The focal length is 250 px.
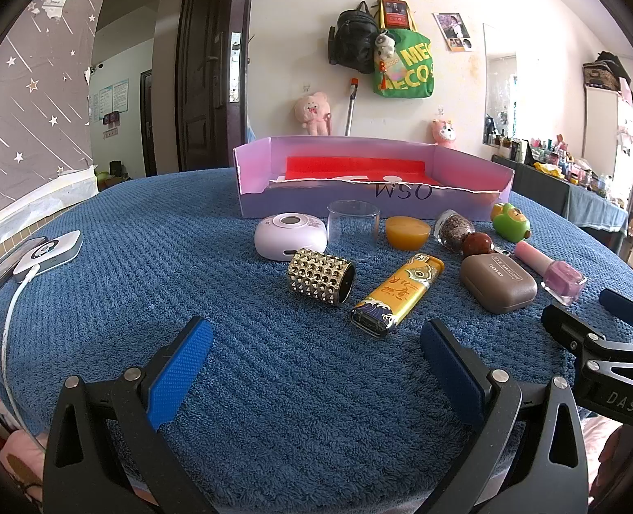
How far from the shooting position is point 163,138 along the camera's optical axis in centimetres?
116.8

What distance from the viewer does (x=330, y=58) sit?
3.225ft

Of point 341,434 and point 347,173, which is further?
point 347,173

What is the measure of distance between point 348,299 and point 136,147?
4359 millimetres

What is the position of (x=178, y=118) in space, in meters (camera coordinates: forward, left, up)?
(1.066, 0.752, 0.748)

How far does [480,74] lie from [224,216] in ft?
5.571

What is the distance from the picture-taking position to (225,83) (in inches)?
22.64

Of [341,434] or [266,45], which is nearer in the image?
[341,434]

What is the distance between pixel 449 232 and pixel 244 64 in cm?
74.2

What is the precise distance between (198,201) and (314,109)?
3.371 ft

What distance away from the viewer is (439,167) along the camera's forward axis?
1.302 ft

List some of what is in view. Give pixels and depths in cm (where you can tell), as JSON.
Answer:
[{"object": "orange half-sphere", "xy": [407, 231], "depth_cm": 18.2}, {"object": "purple box", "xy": [472, 168], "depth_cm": 30.6}, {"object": "gold studded cylinder", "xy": [322, 276], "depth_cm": 12.6}, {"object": "clear cup", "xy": [353, 227]}, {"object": "glitter jar", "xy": [454, 230], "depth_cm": 17.8}, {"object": "green toy", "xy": [511, 221], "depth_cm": 19.5}]

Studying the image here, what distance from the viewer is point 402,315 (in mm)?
116

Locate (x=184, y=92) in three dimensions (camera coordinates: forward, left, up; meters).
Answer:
(0.887, 0.629, 0.779)

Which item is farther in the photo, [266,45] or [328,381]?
[266,45]

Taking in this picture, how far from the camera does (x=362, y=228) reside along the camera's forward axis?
168 millimetres

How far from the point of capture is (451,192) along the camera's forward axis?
8.72 inches

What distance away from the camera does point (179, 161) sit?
1.208m
